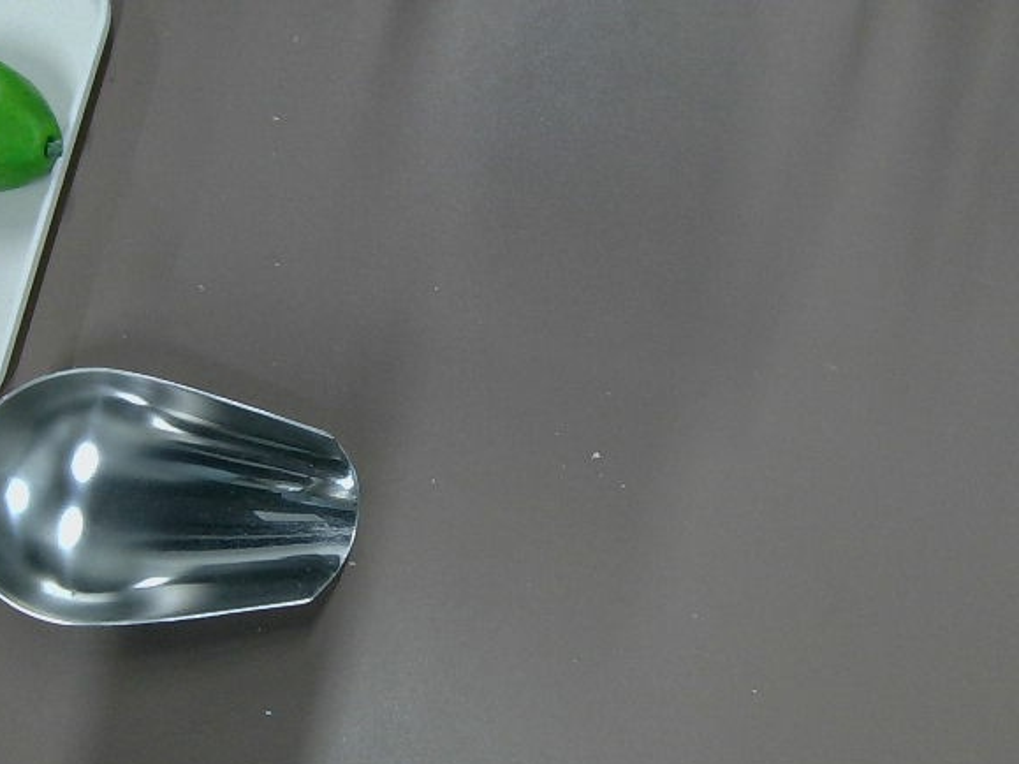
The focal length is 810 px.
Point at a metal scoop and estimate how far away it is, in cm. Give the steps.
Position in the image: (157, 502)
Edge pixels: (125, 372), (125, 624)
Apparent size = 624 − 372 = 252 px
Physical size ≈ 10.1 cm
Distance = focal length × physical size ÷ apparent size = 810 × 10.1 ÷ 252 = 32.5 cm
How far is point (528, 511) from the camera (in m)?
0.35
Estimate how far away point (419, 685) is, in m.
0.35
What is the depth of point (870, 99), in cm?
35.7
